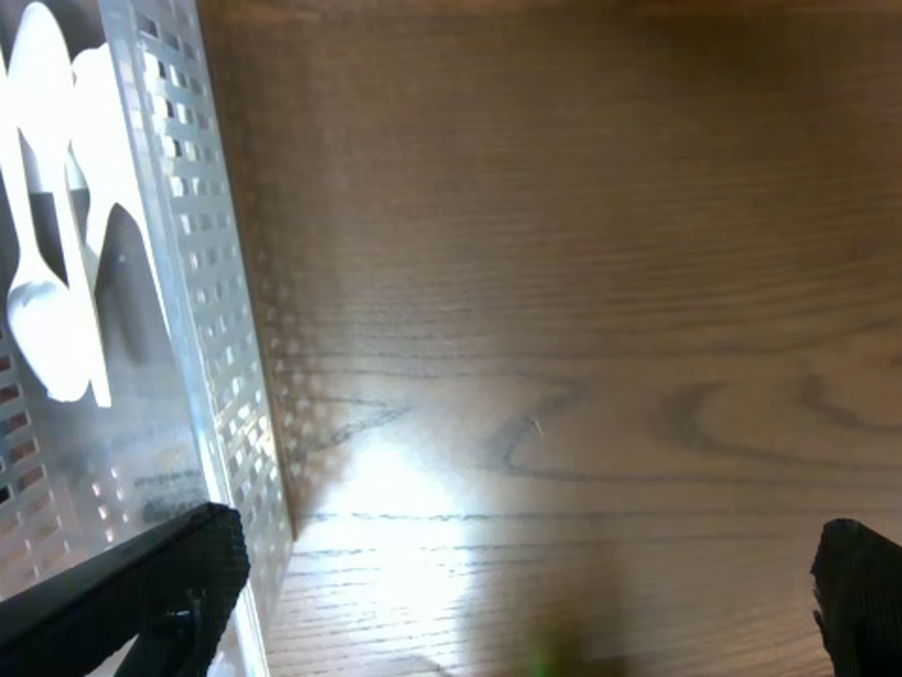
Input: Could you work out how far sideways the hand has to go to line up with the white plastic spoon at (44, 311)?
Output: left by 212mm
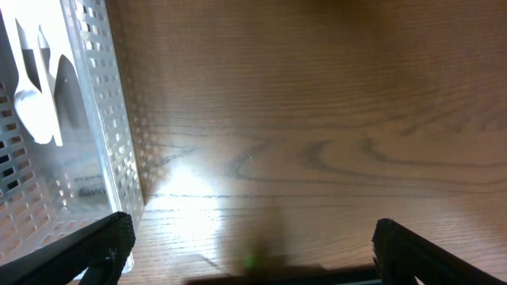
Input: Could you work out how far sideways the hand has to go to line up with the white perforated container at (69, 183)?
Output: left by 208mm
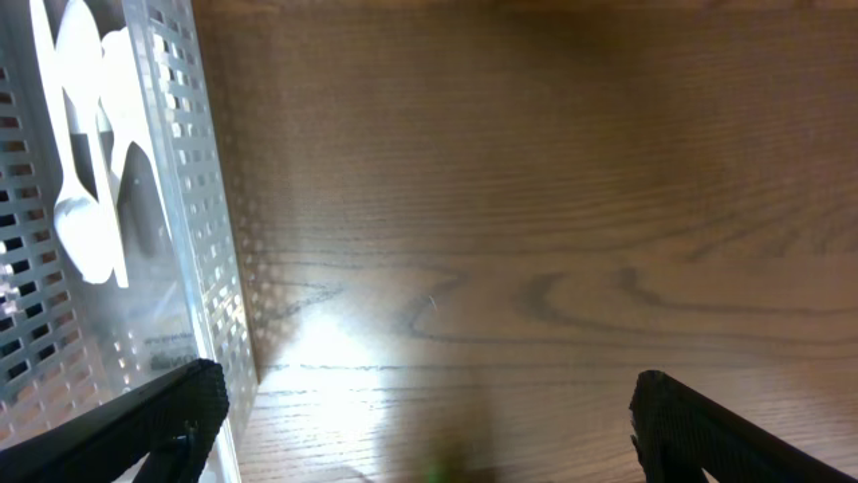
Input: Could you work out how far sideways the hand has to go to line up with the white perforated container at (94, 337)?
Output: left by 224mm
